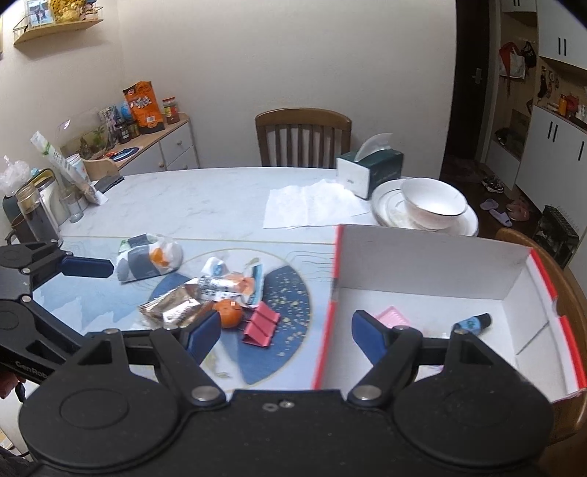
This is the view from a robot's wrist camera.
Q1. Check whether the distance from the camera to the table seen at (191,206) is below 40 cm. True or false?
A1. False.

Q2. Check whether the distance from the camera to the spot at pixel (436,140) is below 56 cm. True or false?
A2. False.

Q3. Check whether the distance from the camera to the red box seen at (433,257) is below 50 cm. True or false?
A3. True.

